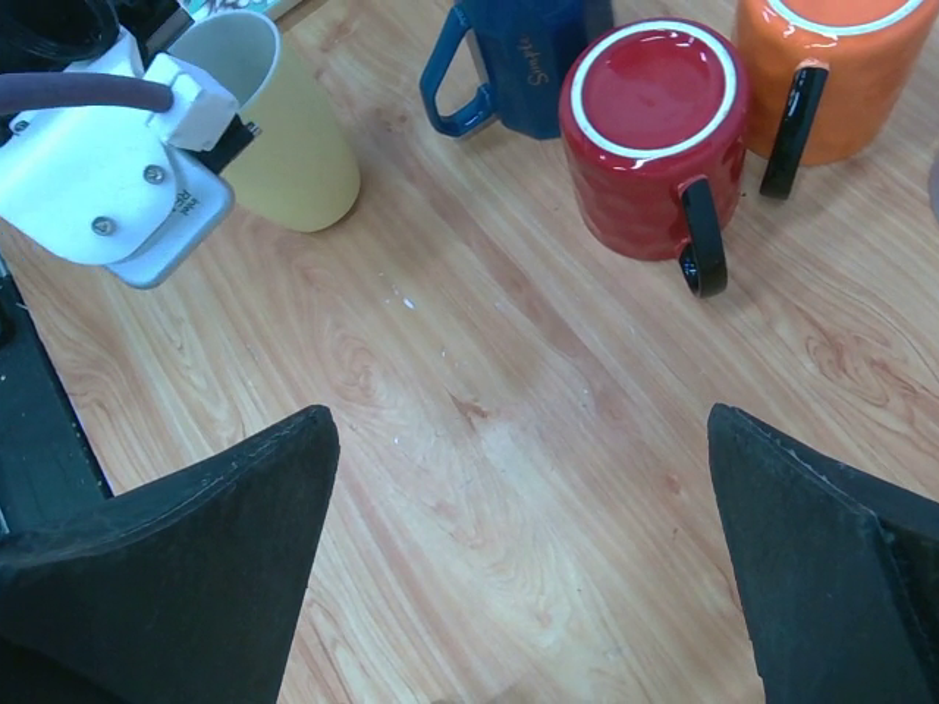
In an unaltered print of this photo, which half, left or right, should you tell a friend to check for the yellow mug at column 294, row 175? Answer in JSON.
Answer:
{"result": "left"}
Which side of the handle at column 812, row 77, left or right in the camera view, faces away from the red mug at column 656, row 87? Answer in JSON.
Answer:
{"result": "right"}
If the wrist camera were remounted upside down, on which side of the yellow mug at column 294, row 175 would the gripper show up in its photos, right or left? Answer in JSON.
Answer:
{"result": "left"}
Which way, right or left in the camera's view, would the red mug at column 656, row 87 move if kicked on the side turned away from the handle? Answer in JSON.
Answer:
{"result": "right"}
